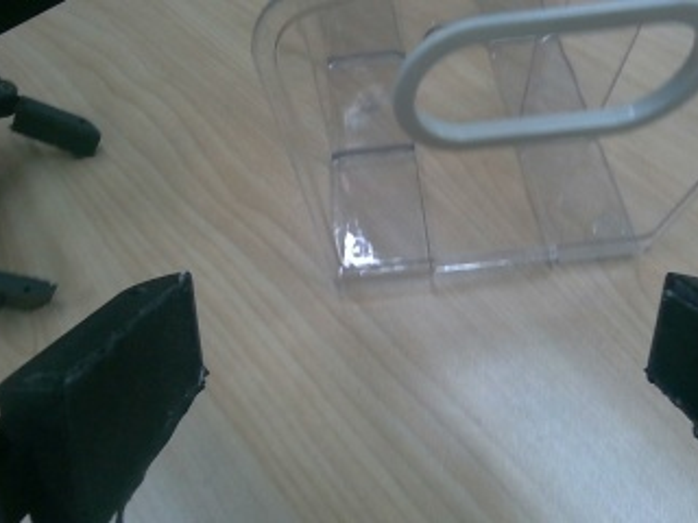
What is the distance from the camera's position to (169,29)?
1.111ft

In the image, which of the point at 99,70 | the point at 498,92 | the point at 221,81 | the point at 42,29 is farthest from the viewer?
the point at 42,29

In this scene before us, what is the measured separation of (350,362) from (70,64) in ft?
0.956

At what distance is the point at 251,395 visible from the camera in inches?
8.18

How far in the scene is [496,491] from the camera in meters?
0.175

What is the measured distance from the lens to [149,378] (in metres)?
0.076

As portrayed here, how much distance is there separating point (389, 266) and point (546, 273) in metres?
0.073

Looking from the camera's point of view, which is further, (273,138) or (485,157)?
(273,138)

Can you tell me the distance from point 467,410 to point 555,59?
0.212 m

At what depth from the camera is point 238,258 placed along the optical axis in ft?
0.792

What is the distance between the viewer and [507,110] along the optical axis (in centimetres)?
26.0

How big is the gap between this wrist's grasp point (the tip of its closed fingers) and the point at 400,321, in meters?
0.103

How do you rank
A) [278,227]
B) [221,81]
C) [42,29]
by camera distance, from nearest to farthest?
[278,227]
[221,81]
[42,29]

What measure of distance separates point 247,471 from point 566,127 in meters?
0.172

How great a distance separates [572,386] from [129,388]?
0.173m

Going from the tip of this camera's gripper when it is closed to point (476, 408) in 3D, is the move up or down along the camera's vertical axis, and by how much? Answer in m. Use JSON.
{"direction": "down", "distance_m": 0.052}

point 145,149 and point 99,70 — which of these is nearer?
point 145,149

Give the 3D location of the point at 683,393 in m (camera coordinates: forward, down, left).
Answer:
(0.078, 0.023, -0.058)

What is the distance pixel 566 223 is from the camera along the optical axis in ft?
0.730

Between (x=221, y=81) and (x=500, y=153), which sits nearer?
(x=500, y=153)

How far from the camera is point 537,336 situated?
200 millimetres

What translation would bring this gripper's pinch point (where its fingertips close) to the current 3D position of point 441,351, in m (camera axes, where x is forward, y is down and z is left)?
(0.092, 0.031, -0.024)

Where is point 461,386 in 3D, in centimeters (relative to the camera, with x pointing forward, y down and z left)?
(19.5, 5.3, -4.7)

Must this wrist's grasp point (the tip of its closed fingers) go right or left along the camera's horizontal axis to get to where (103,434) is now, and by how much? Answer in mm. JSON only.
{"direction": "left", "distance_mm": 50}

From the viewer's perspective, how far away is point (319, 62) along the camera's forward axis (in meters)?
0.300

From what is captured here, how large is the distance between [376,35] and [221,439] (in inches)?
9.98

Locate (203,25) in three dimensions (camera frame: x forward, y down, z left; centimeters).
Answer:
(33.5, -16.5, 10.0)
